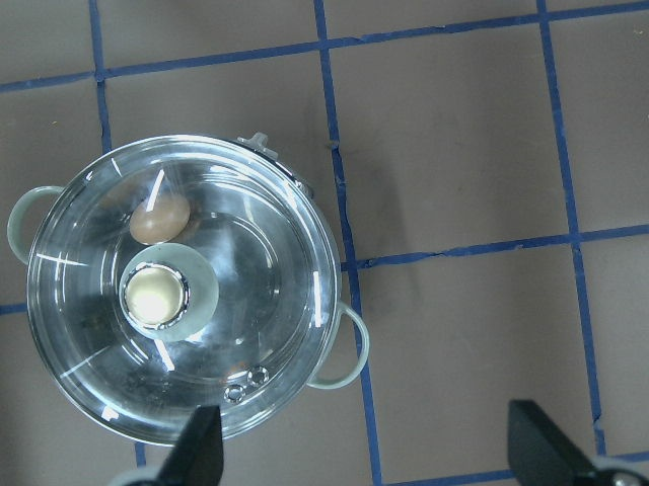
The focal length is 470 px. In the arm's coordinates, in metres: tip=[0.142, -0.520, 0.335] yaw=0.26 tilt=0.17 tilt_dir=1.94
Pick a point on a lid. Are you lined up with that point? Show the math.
Lid: at (254, 262)
Spot straight below the gripper: (346, 322)
Error right in the image ≈ -0.088 m
Error up in the image ≈ 0.064 m
Image right, in the arm's axes = (cos(yaw), sin(yaw)) = (cos(0.26), sin(0.26)) = (0.966, 0.257)
Image up, in the arm's axes = (-sin(yaw), cos(yaw)) = (-0.257, 0.966)
Move = error right × image right + error up × image up = -0.088 × (0.966, 0.257) + 0.064 × (-0.257, 0.966) = (-0.101, 0.039) m
Target = tip + move = (0.142, -0.520) + (-0.101, 0.039) = (0.041, -0.481) m
Length of the move = √((-0.101)² + 0.039²) = 0.108 m
Lined up (within 0.02 m)? 0.108 ≥ 0.02, so no
